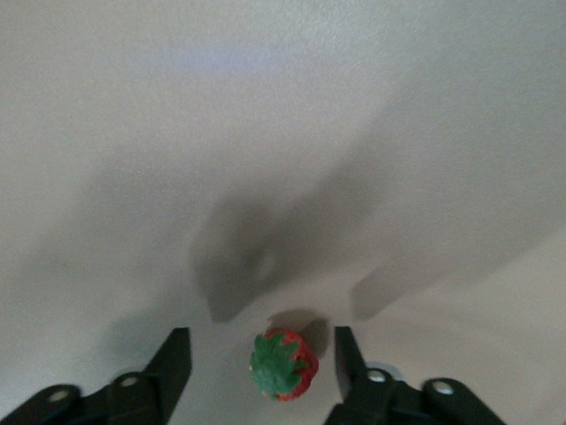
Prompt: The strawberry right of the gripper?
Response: yes

